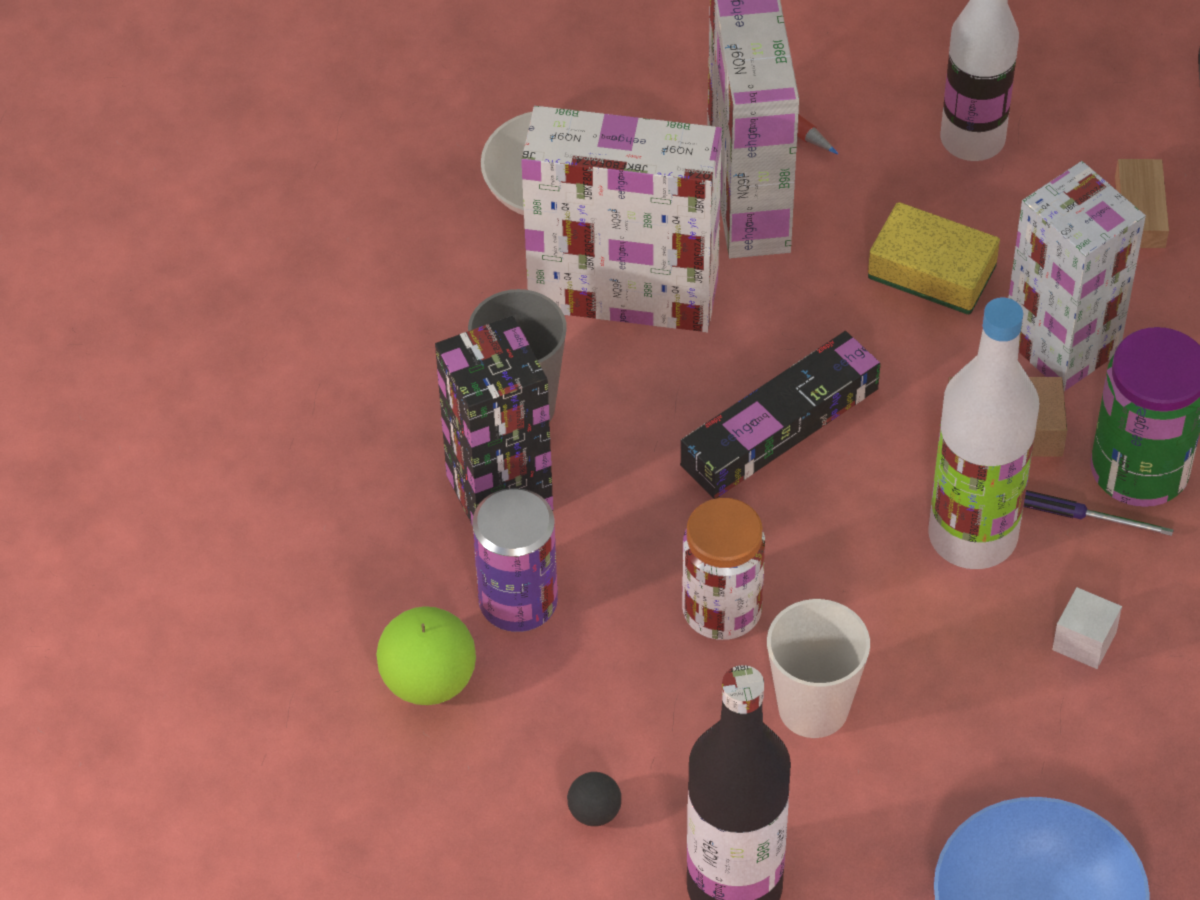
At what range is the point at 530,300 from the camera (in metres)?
2.83

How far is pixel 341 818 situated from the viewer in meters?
2.67

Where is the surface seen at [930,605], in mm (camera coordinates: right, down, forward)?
(275, 129, 2776)

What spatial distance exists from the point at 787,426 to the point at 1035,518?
0.22 meters

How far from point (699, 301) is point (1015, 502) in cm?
35.3

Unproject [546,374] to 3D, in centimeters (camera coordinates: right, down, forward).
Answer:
(-4.5, -6.4, 281.0)

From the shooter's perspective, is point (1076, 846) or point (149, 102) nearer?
point (1076, 846)

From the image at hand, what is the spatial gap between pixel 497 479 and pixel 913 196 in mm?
523

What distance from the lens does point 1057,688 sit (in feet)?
8.95

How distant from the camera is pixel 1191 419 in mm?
2736

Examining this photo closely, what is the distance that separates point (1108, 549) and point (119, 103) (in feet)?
3.32

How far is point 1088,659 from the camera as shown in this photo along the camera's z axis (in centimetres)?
273.4

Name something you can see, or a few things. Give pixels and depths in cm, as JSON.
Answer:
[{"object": "block", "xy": [1145, 196], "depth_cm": 299.6}, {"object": "sponge", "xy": [933, 258], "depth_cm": 294.0}]

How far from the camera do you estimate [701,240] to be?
2841 millimetres

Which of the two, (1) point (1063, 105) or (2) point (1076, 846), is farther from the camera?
(1) point (1063, 105)

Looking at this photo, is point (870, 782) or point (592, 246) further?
point (592, 246)

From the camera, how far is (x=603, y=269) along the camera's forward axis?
289.6 cm

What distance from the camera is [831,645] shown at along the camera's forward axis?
2.70 metres
